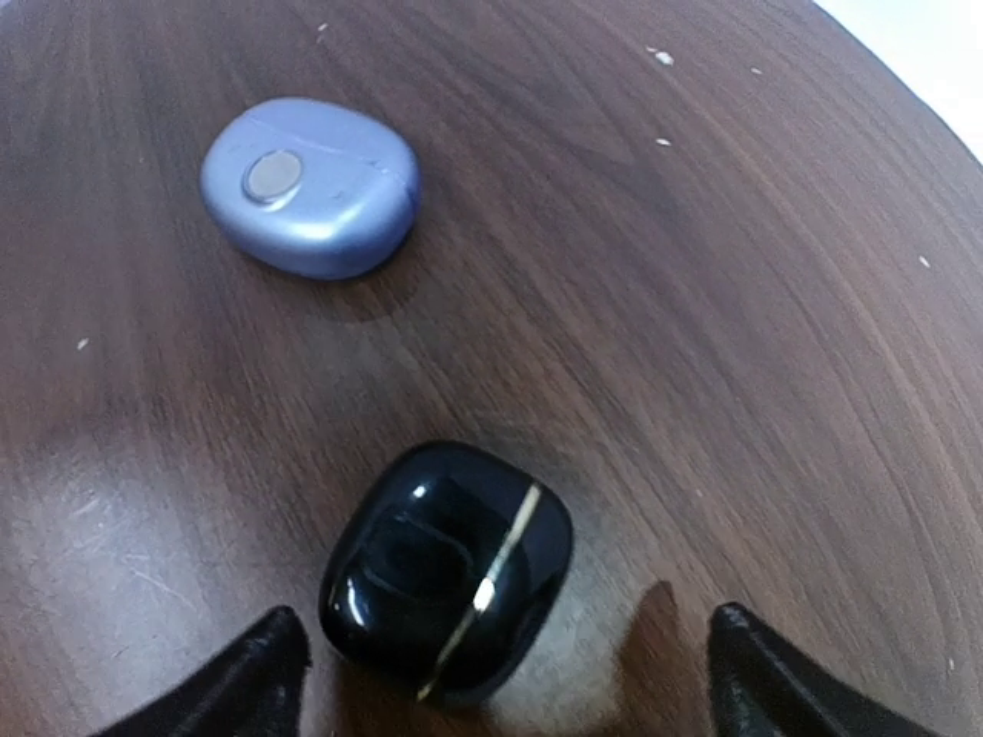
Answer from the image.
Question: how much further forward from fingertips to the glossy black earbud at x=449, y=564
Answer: 7mm.

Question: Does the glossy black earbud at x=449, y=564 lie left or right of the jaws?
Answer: Left.

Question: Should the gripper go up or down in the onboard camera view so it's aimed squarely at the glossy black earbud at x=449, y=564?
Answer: Up.

